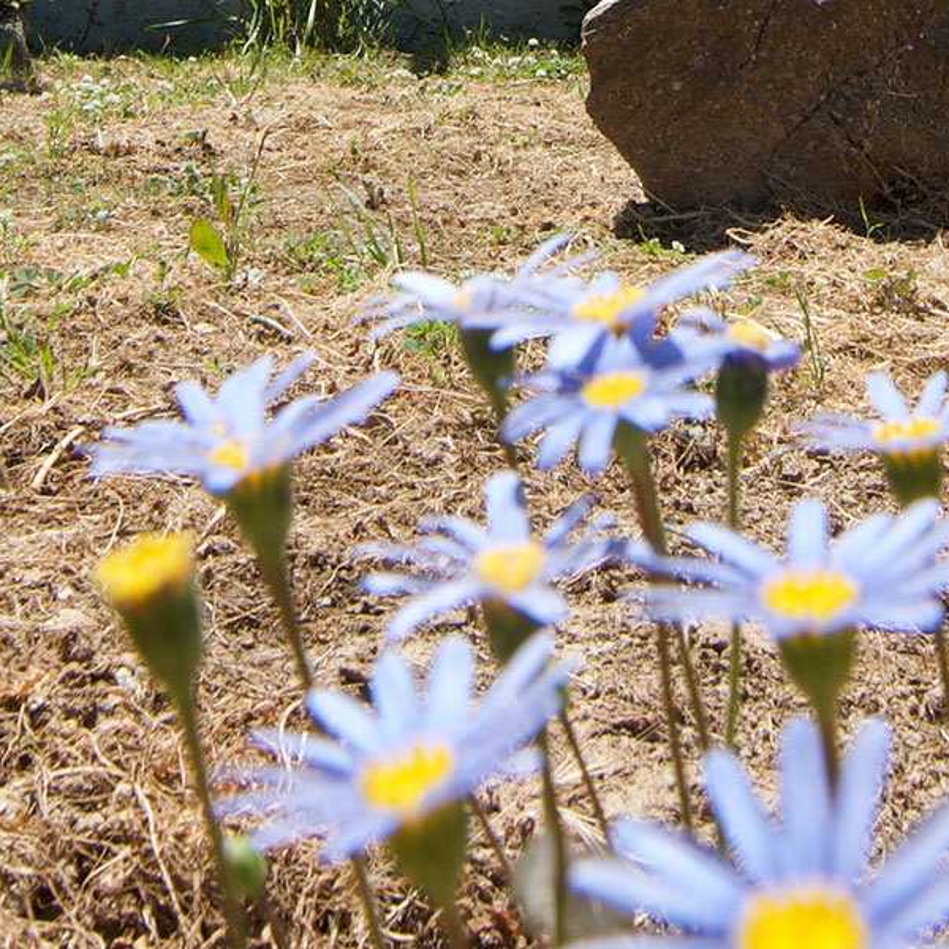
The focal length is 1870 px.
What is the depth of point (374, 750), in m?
0.17
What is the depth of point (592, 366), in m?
0.20
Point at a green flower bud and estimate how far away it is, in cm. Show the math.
Pixel: (158, 603)
Edge pixels: (138, 538), (187, 695)
Size in the image = √((187 - 138)² + (695 - 538)²) = 164 px
Physical size ≈ 1.7 cm
Depth = focal length · physical size / size in the image = 1870 · 1.7 / 164 = 19.4 cm
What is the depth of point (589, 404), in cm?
19.5
